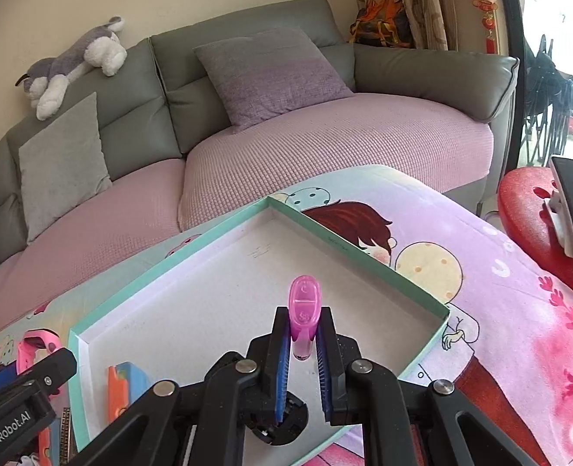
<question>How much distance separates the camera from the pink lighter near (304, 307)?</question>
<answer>About 99 mm</answer>
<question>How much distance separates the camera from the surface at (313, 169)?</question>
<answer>About 454 mm</answer>
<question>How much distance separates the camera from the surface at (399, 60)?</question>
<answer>About 748 mm</answer>
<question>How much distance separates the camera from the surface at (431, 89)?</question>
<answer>About 639 mm</answer>
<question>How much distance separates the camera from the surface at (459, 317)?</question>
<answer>About 160 mm</answer>
